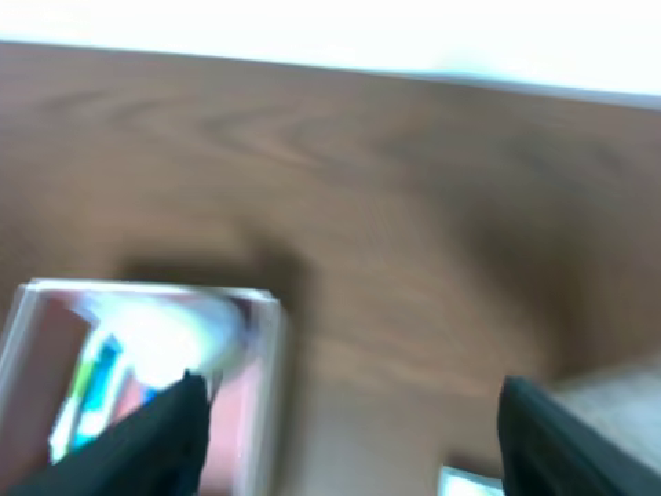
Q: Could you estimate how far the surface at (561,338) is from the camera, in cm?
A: 39.1
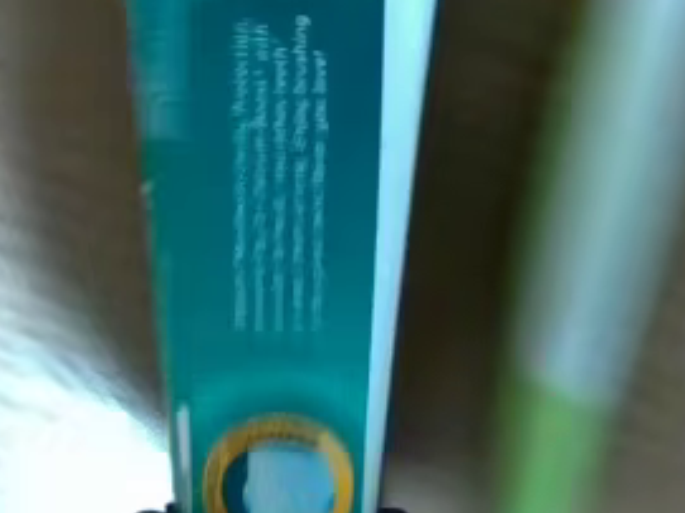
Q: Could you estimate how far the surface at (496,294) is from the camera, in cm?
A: 9.9
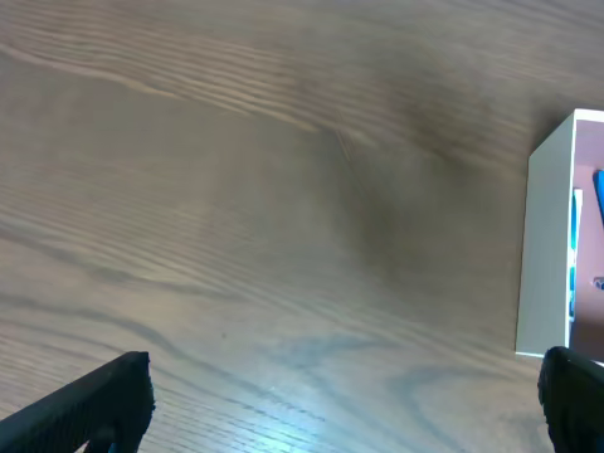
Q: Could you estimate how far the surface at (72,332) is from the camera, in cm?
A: 39.7
